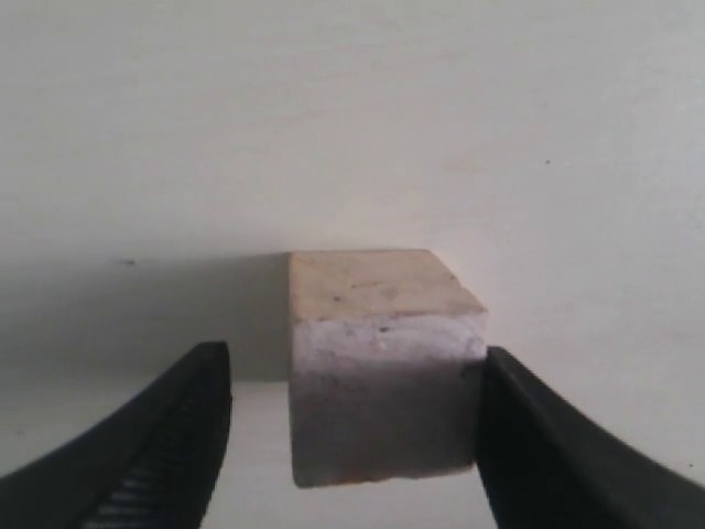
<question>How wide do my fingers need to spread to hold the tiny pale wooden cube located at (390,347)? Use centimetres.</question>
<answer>My estimate is 3.8 cm.</answer>
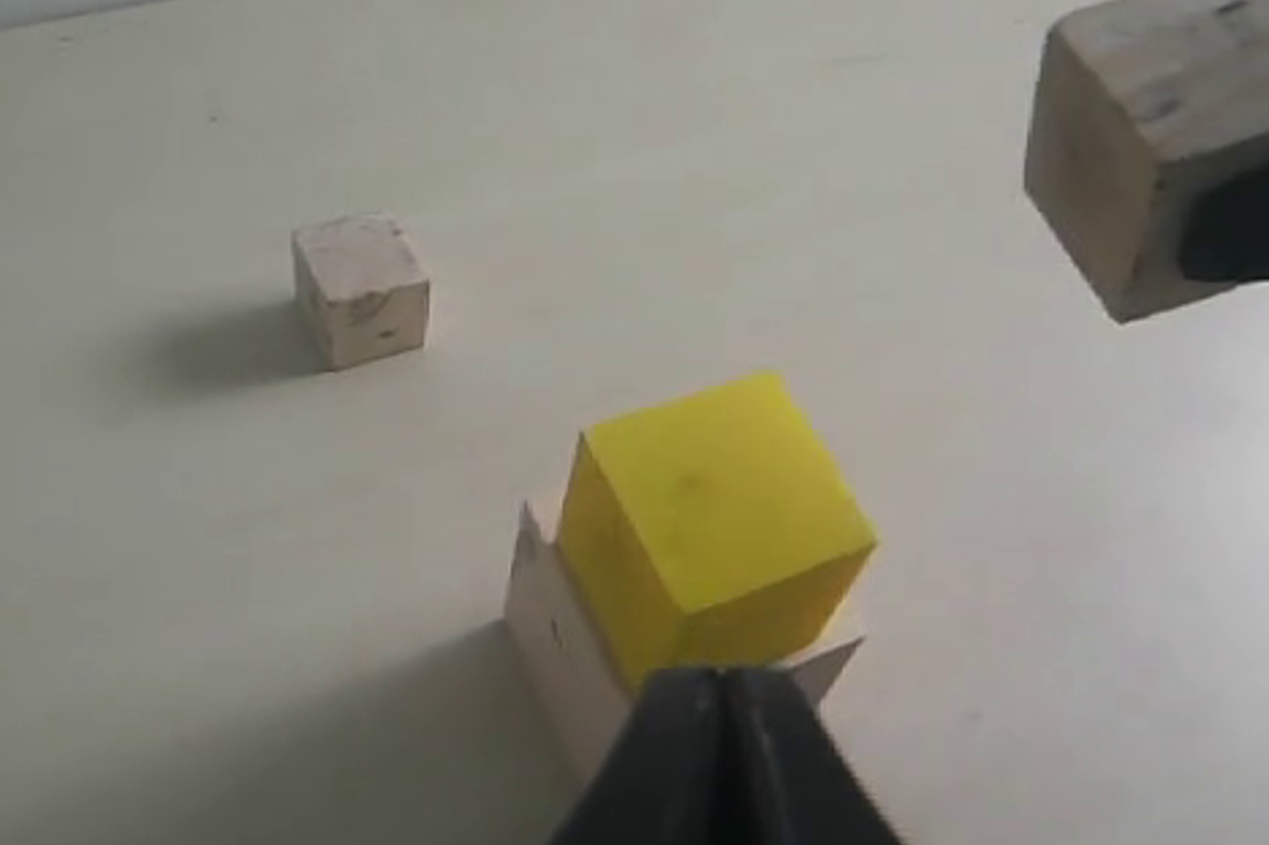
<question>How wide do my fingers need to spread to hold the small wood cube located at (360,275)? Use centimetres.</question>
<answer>My estimate is 5.1 cm.</answer>
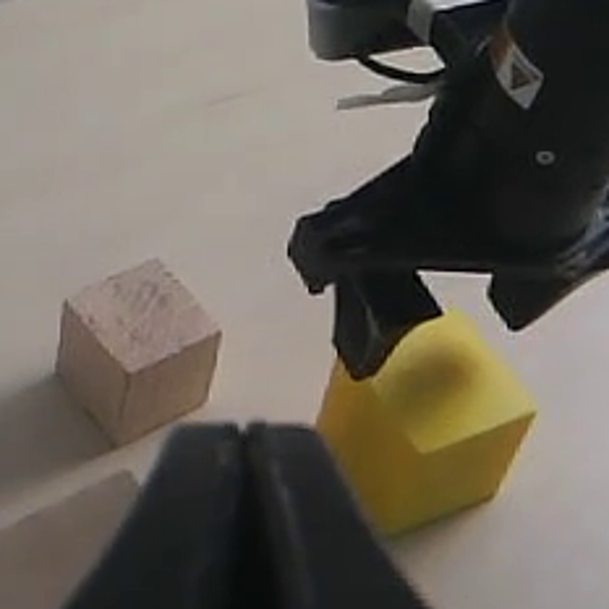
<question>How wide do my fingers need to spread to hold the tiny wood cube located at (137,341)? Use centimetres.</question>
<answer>My estimate is 7.0 cm.</answer>
